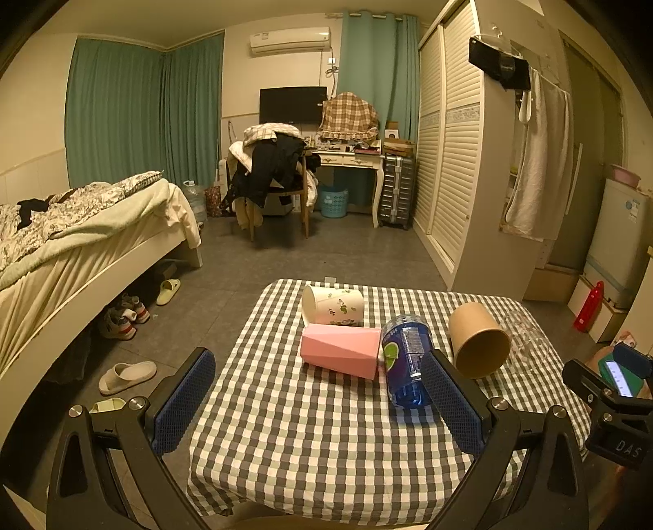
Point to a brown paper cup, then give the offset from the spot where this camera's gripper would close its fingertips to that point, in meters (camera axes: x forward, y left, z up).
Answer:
(478,341), offset (0.198, -0.254, -0.063)

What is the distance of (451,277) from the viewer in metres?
1.367

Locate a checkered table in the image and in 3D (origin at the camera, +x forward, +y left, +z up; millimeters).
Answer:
(310, 440), at (228, 7, -173)

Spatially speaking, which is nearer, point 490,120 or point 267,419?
point 267,419

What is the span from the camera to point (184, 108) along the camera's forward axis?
2.414 m

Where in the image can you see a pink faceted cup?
[339,352]

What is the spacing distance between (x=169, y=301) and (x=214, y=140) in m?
2.361

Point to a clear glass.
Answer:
[527,341]

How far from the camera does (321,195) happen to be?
2.525 metres

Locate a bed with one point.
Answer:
(61,245)

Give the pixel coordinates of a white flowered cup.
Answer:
(333, 305)

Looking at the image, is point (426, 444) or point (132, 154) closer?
point (426, 444)

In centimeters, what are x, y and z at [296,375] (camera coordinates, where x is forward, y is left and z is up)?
(30.7, 2.7, -12.4)

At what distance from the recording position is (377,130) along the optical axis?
2210mm

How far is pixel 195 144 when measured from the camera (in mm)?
2675

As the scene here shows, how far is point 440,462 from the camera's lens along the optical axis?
0.632 ft

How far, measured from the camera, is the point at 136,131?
2.064m

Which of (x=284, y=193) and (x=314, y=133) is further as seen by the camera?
(x=314, y=133)

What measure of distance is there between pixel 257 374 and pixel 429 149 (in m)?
2.293

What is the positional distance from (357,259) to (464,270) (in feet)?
2.490

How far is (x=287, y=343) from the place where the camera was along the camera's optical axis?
1.163 ft

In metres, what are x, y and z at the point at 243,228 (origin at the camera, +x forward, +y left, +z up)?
(2.049, 0.627, 0.429)

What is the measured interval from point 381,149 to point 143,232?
2144mm
